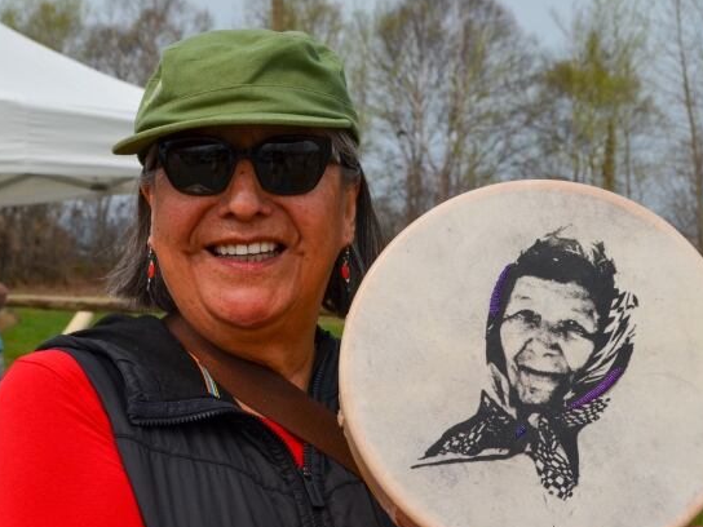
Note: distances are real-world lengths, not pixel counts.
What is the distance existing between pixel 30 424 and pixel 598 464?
2.09 feet

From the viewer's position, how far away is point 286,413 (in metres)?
1.40

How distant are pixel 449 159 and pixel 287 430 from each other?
1025 inches

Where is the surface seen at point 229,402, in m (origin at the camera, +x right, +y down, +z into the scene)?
(-0.15, 0.17, 1.34)

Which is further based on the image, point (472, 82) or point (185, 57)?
point (472, 82)

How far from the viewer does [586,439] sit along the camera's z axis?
1.22 metres

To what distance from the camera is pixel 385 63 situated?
27.6 meters

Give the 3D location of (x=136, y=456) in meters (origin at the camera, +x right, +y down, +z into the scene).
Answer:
(-0.25, 0.22, 1.24)

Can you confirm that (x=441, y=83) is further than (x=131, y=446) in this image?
Yes

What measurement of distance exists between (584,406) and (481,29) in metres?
28.4

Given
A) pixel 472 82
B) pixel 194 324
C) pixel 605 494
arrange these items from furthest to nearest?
1. pixel 472 82
2. pixel 194 324
3. pixel 605 494

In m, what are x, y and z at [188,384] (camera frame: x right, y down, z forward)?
(-0.20, 0.15, 1.35)

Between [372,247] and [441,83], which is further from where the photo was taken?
[441,83]

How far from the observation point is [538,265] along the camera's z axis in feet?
4.21

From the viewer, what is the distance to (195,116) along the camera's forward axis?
54.0 inches

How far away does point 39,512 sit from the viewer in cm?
116

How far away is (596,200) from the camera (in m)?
1.33

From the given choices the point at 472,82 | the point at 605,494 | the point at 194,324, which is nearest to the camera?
the point at 605,494

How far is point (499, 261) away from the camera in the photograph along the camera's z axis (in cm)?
129

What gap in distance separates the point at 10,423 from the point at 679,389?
2.51 ft

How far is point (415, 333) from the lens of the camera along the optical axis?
1.27 m

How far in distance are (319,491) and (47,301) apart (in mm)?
21615

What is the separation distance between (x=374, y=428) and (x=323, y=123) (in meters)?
0.43
